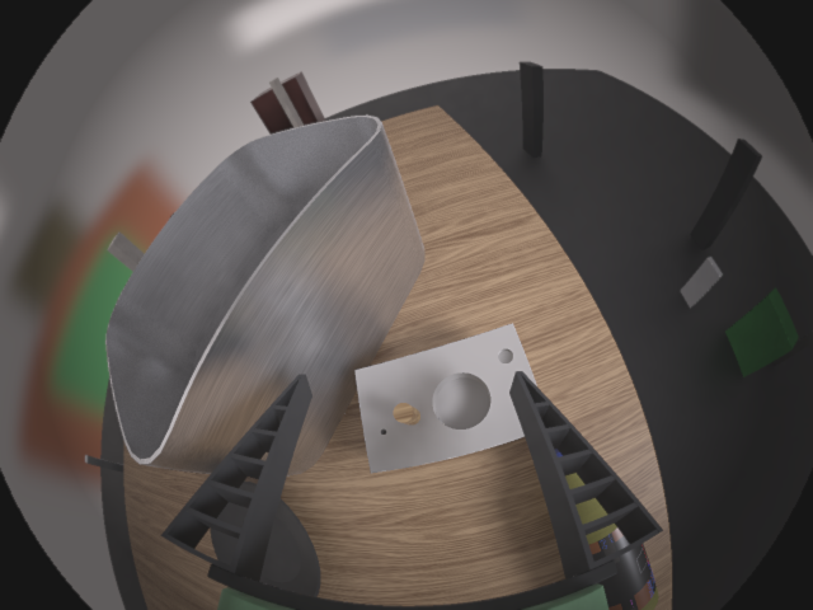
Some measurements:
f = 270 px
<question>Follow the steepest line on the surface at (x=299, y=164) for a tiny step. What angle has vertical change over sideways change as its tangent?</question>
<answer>90 deg.</answer>
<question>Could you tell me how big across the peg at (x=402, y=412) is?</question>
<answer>1.2 cm.</answer>
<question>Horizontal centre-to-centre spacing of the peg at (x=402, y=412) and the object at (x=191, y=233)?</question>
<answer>21.0 cm.</answer>
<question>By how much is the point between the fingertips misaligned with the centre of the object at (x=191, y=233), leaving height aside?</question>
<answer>21.4 cm.</answer>
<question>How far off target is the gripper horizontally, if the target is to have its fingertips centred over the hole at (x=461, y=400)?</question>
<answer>2.2 cm.</answer>
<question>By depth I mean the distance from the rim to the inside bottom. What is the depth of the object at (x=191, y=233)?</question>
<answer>14.9 cm.</answer>
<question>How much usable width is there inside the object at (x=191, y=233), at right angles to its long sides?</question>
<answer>26.9 cm.</answer>
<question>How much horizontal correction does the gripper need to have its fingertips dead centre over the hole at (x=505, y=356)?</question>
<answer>5.9 cm.</answer>
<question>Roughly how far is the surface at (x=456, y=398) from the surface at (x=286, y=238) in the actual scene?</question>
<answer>14.7 cm.</answer>
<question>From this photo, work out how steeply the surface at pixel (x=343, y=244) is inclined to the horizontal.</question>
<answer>90 deg.</answer>
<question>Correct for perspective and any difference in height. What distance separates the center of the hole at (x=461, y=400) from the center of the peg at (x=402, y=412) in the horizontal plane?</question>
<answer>3.4 cm.</answer>
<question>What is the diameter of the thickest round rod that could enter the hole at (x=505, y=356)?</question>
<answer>1.0 cm.</answer>
